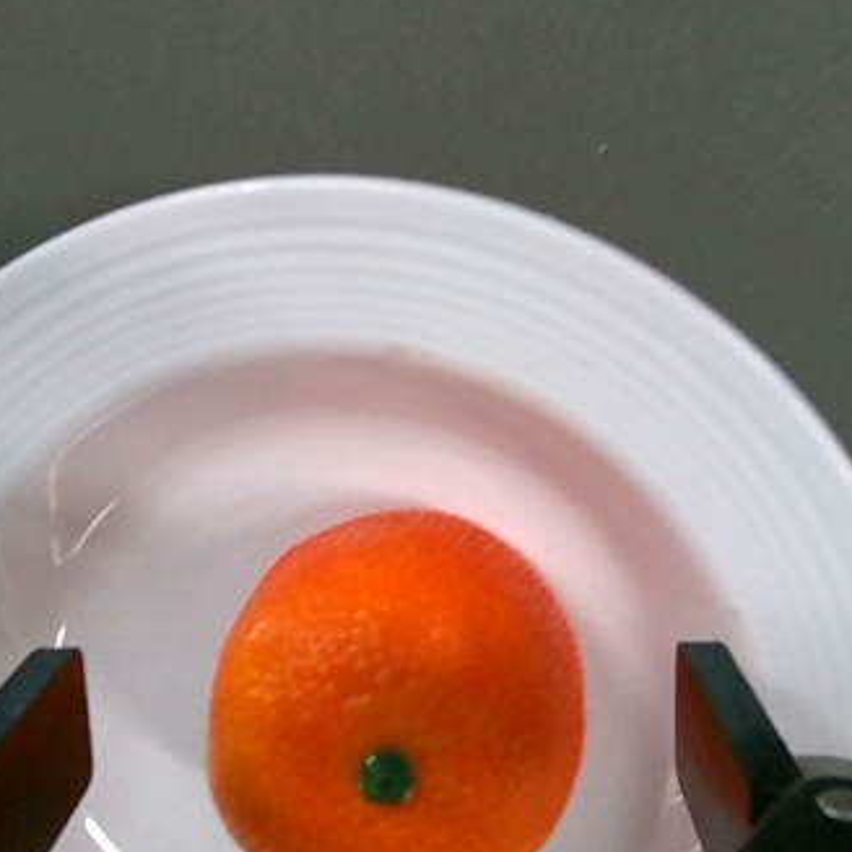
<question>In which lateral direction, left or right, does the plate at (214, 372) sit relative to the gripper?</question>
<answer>Left</answer>
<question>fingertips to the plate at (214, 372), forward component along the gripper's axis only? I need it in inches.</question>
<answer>Around 1.3 in</answer>
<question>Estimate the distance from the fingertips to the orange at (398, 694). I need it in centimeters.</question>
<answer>Around 1.0 cm</answer>
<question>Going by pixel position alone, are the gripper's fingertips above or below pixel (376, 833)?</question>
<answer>Above</answer>
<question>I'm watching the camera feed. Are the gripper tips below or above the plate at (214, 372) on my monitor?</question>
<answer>Below</answer>
